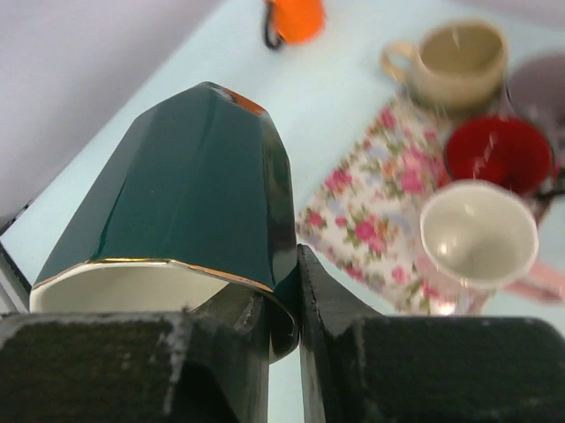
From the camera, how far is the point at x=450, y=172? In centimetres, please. 31.0
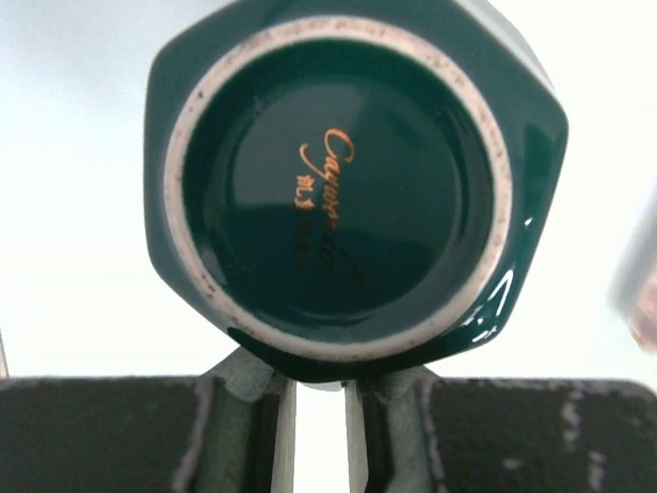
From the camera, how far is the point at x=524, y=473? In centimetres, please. 3.0
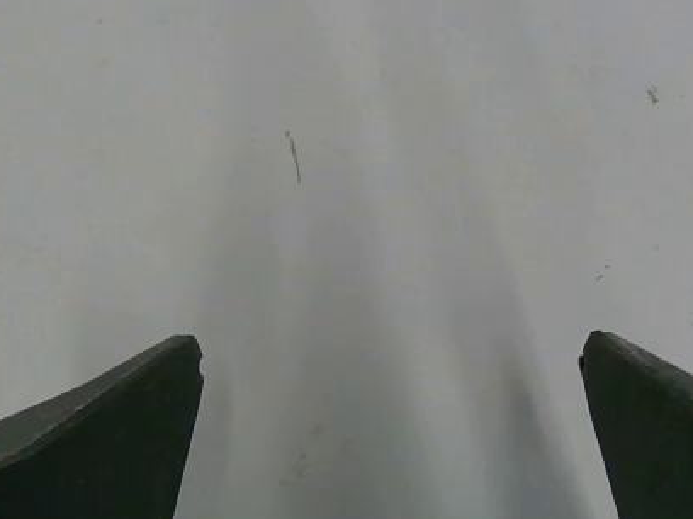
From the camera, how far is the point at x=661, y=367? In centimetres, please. 11.6
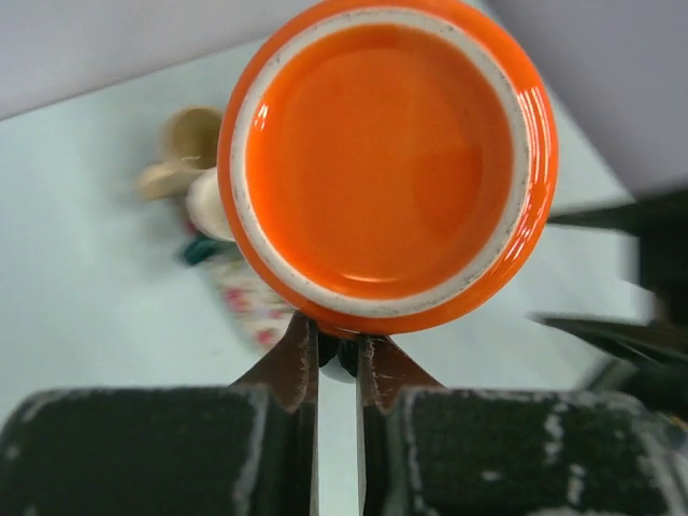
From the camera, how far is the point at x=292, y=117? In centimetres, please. 10.6
